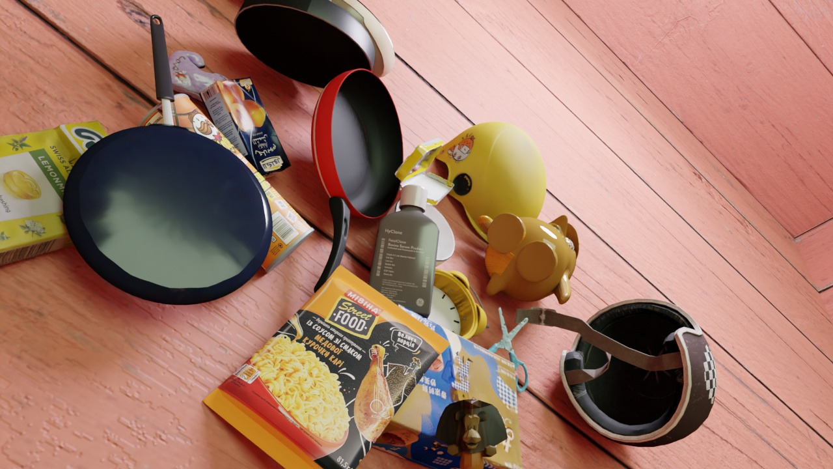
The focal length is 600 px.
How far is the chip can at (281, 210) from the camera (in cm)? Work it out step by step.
Opposite edges: (154, 106), (291, 252)
Physical size parallel to the image plane ~ 23.3 cm
Size in pixels = sqrt((291 - 154)**2 + (252 - 106)**2) = 200 px
Depth = focal length * physical size / size in pixels = 600 * 23.3 / 200 = 69.9 cm
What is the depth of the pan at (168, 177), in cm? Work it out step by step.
Opposite edges: (153, 15), (193, 304)
Physical size parallel to the image plane ~ 30.5 cm
Size in pixels = sqrt((193 - 153)**2 + (304 - 15)**2) = 292 px
Depth = focal length * physical size / size in pixels = 600 * 30.5 / 292 = 62.7 cm
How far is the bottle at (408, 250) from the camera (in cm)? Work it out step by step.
Opposite edges: (412, 184), (399, 304)
Physical size parallel to the image plane ~ 16.0 cm
Size in pixels = sqrt((412 - 399)**2 + (304 - 184)**2) = 121 px
Depth = focal length * physical size / size in pixels = 600 * 16.0 / 121 = 79.3 cm
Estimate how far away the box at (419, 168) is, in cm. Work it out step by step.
Opposite edges: (443, 141), (401, 188)
Physical size parallel to the image plane ~ 10.0 cm
Size in pixels = sqrt((443 - 401)**2 + (188 - 141)**2) = 63 px
Depth = focal length * physical size / size in pixels = 600 * 10.0 / 63 = 95.2 cm
